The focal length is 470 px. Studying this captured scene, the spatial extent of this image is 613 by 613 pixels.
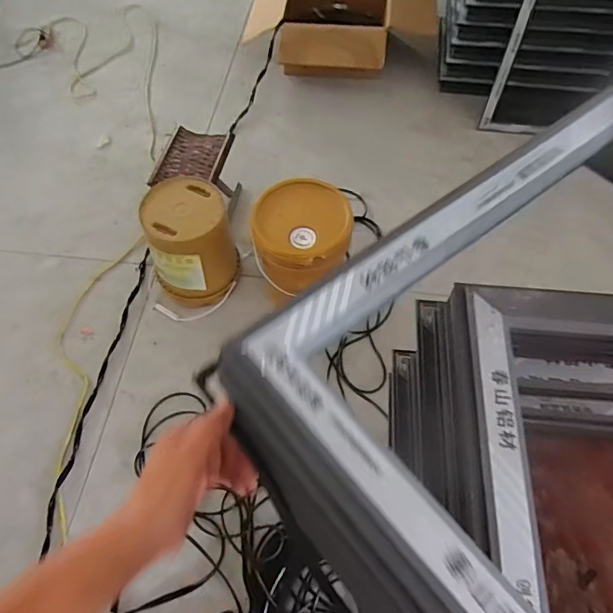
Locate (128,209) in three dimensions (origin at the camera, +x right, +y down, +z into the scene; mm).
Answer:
(-745, -402, 1961)

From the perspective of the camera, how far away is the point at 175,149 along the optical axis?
1.741m

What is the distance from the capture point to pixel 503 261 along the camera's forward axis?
75.03 inches

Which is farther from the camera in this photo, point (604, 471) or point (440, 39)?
point (440, 39)

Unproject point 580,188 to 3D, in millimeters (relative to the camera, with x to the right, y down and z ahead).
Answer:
(996, -425, 1803)

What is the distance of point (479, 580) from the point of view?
0.858 feet

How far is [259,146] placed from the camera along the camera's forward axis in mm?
2223

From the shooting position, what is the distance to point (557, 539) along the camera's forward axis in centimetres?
63.2

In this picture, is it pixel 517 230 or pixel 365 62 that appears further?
pixel 365 62

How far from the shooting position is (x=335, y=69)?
219.9 centimetres

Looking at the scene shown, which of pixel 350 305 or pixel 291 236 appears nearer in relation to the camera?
pixel 350 305

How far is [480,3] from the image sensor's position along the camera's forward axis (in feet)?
6.577

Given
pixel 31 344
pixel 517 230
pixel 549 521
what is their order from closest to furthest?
pixel 549 521 < pixel 31 344 < pixel 517 230

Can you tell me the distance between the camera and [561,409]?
569mm

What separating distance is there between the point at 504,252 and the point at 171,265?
50.16 inches

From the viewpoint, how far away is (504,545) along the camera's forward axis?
342 mm

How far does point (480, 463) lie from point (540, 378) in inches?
6.83

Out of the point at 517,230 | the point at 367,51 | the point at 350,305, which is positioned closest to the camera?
the point at 350,305

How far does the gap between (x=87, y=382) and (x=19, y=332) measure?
0.395m

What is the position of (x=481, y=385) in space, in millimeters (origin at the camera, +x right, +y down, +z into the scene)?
(153, 70, 415)

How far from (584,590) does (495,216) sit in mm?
518

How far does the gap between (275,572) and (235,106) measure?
76.37 inches

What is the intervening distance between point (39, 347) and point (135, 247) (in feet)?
1.645
